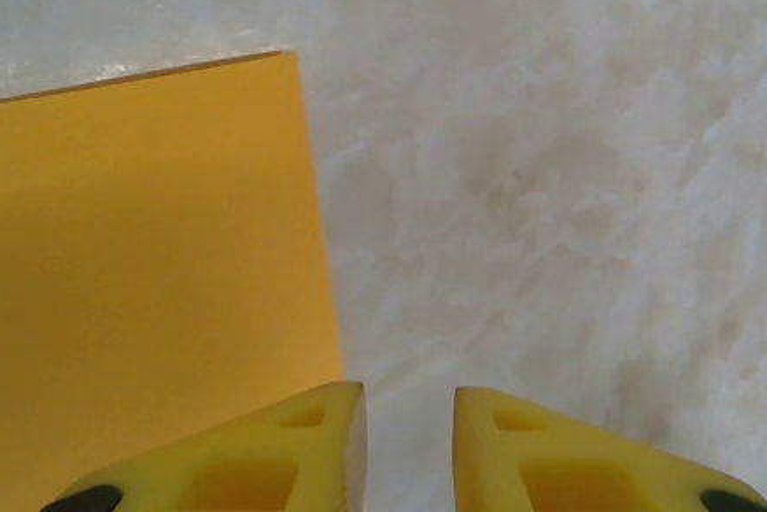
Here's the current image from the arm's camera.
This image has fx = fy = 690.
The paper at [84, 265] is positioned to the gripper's left.
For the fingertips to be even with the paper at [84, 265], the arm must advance 0.038 metres.
